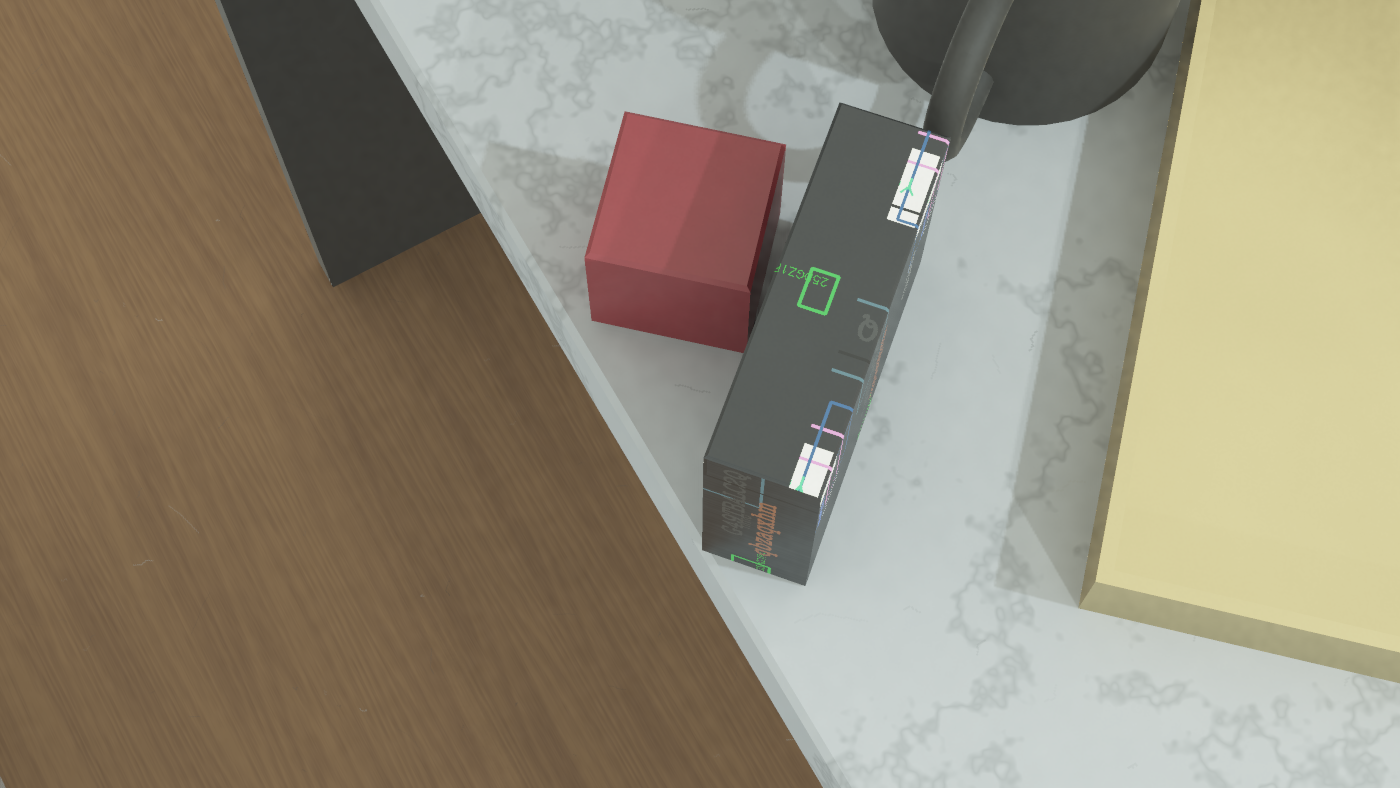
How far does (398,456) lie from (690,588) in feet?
0.63

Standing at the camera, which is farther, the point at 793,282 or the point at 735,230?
the point at 735,230

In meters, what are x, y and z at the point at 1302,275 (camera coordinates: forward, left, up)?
(0.565, -0.162, 0.032)

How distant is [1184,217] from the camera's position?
571 millimetres

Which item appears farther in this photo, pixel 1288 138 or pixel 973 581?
pixel 1288 138

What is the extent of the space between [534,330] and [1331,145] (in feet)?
2.48

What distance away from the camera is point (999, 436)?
1.808 feet

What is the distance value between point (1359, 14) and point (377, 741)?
2.511ft

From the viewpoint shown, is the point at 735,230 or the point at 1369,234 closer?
the point at 735,230

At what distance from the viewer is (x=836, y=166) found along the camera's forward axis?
498 mm

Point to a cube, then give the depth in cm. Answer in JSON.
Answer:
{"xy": [684, 231], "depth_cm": 52.5}

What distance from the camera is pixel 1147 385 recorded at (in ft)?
1.81

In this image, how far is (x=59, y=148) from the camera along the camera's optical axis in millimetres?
1326

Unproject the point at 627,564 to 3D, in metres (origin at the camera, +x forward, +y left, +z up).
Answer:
(1.229, 0.042, -0.100)

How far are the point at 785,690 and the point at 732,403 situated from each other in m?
0.09

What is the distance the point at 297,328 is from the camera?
1.28 m

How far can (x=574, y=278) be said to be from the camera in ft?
1.86

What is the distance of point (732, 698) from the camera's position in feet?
3.94
